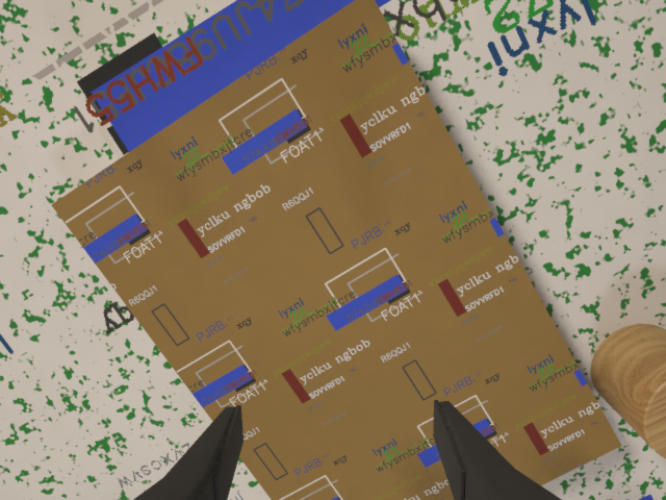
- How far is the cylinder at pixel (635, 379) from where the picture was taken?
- About 23.4 cm.
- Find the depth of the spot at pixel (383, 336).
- The depth is 23.8 cm.
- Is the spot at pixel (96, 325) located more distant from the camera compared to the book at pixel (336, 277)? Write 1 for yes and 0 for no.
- 1
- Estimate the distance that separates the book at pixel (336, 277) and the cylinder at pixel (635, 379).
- Approximately 14.6 cm.
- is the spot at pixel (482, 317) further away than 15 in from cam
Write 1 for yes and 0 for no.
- 0
